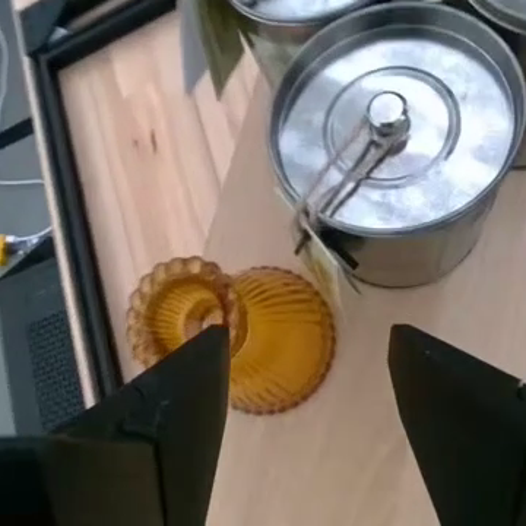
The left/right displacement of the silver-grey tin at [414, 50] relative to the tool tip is three centimetres to the right.
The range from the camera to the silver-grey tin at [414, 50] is fifteen centimetres.
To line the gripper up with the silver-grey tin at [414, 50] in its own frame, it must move seven centimetres up.
